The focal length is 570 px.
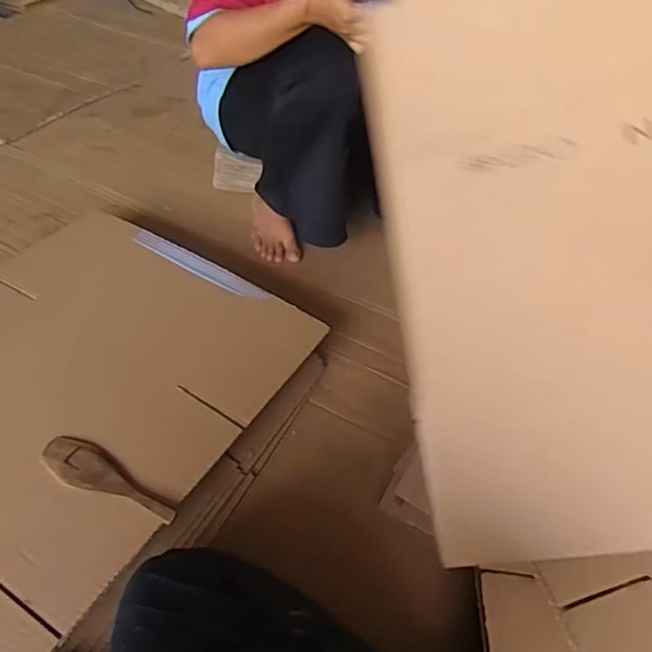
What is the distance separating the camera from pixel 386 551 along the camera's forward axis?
0.754 metres

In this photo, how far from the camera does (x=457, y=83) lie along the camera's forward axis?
1.265ft

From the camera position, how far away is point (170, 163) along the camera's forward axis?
55.11 inches

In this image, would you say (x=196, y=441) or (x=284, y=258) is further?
(x=284, y=258)

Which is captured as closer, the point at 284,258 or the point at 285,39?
the point at 285,39

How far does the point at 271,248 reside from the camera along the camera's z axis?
3.685 feet

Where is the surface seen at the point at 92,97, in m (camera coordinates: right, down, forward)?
(-0.584, -0.570, 1.431)

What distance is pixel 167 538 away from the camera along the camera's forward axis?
0.692 metres

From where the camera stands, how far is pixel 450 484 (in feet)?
1.279

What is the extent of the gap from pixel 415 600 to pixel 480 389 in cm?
44.3

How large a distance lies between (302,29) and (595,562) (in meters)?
0.803

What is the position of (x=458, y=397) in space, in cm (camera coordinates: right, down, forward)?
(9.2, 4.9, 39.6)

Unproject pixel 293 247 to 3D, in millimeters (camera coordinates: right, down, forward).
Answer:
(-65, -154, 1122)

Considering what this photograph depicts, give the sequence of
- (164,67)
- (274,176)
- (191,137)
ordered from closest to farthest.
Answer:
(274,176), (191,137), (164,67)

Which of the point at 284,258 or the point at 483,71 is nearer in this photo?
the point at 483,71

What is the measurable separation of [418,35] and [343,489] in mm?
586

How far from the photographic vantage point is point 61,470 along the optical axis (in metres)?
0.687

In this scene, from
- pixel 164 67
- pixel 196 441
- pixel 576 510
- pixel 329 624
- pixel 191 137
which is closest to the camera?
pixel 576 510

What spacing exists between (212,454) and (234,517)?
0.093 meters

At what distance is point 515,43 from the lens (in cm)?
38.9

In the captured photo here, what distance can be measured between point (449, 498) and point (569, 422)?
9.7 centimetres

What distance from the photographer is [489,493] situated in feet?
1.280

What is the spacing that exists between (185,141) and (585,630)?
129.4cm
